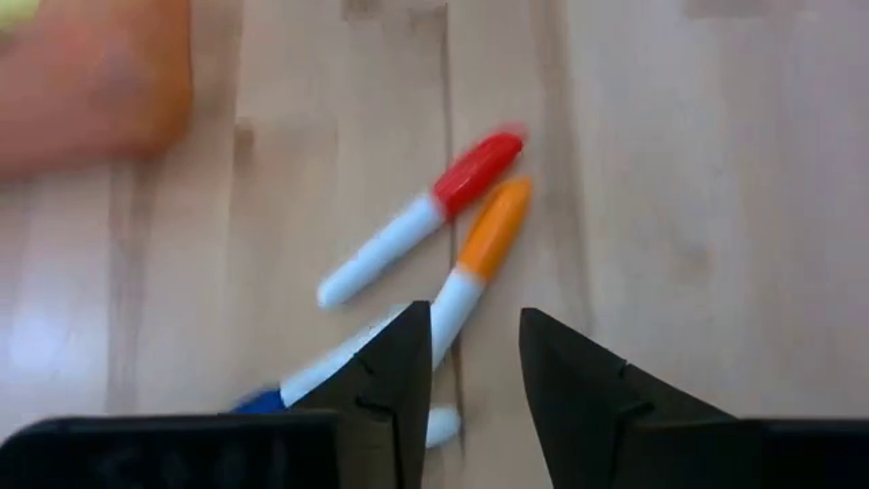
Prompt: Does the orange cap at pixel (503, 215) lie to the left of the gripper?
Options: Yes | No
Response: No

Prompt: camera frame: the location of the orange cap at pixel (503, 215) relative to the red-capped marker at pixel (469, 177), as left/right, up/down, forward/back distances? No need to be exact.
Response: Right by 11 millimetres, down by 13 millimetres, back by 2 millimetres.

